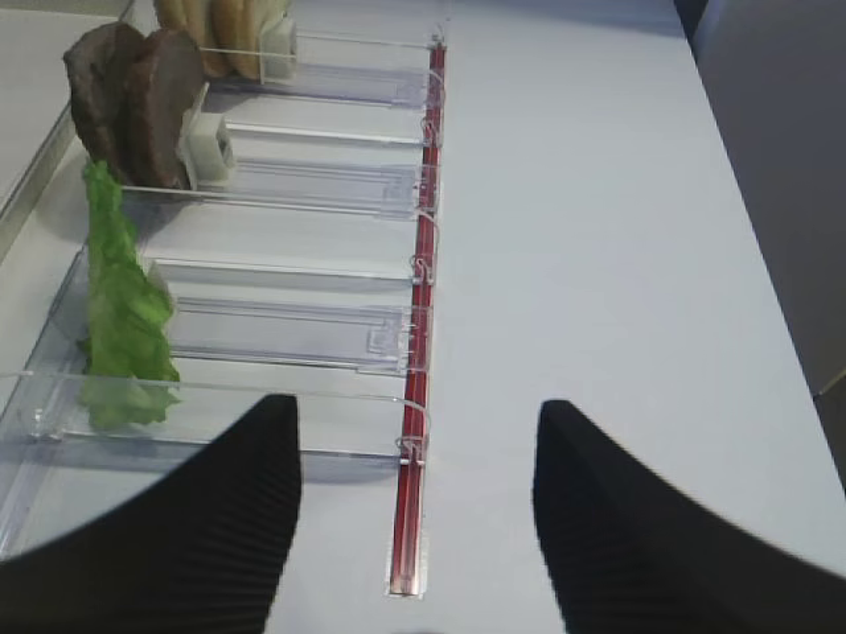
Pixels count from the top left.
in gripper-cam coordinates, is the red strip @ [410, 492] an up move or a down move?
Down
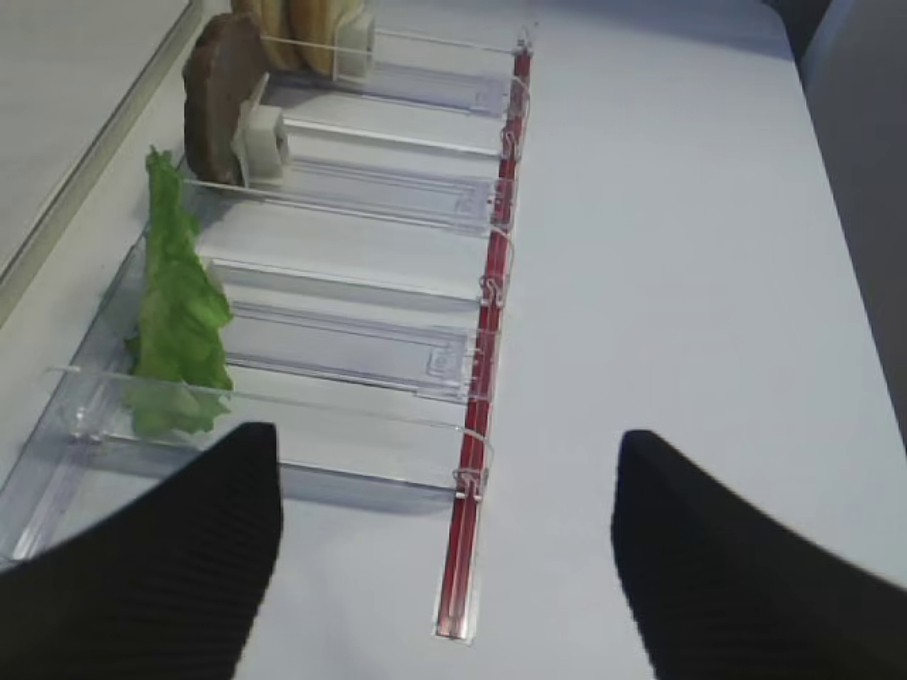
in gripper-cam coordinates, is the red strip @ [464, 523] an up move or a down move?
Down
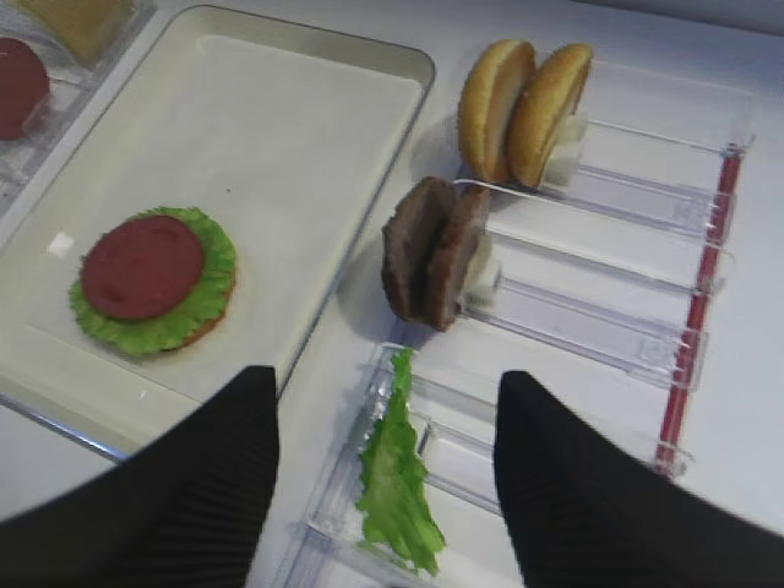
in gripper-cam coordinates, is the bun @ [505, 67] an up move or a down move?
Up
